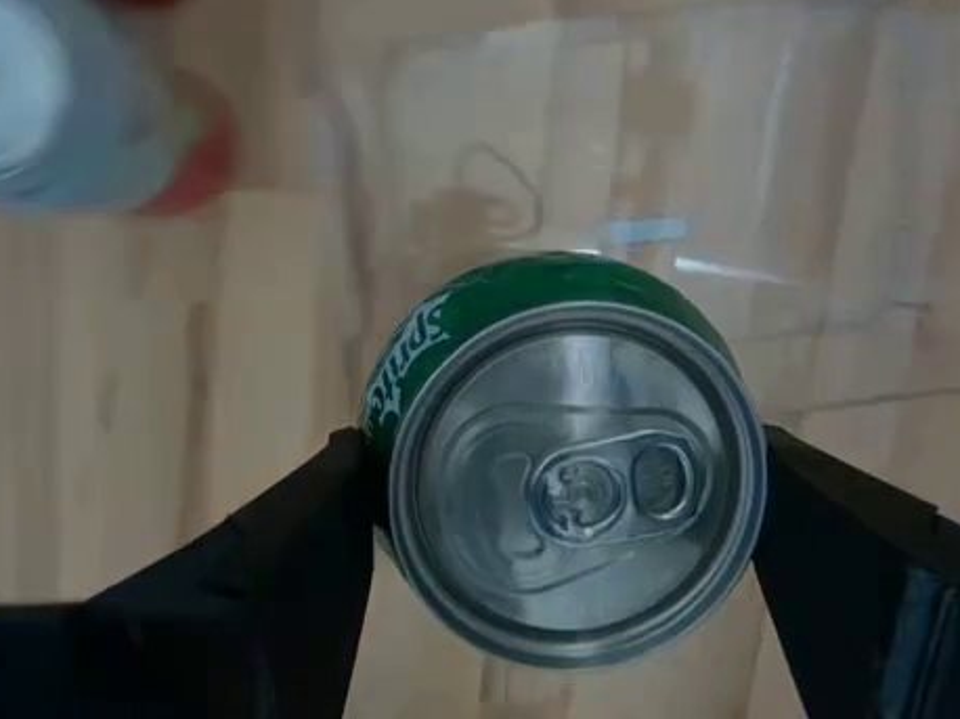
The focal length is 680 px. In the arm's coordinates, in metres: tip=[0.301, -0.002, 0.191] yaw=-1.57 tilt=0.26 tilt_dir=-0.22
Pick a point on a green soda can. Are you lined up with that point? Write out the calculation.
Green soda can: at (575, 491)
Where the gripper would land: (543, 466)
Gap right in the picture ≈ 0.002 m
Gap up in the picture ≈ 0.001 m
Picture right, in the arm's axes = (cos(yaw), sin(yaw)) = (cos(-1.57), sin(-1.57)) = (0.001, -1.000)
Picture up, in the arm's axes = (-sin(yaw), cos(yaw)) = (1.000, 0.001)
Move = gap right × picture right + gap up × picture up = 0.002 × (0.001, -1.000) + 0.001 × (1.000, 0.001) = (0.001, -0.002) m
Goal = tip + move = (0.301, -0.002) + (0.001, -0.002) = (0.302, -0.004) m
Length of the move = √(0.001² + (-0.002)²) = 0.002 m
Lined up (within 0.02 m)? 0.002 < 0.02, so yes
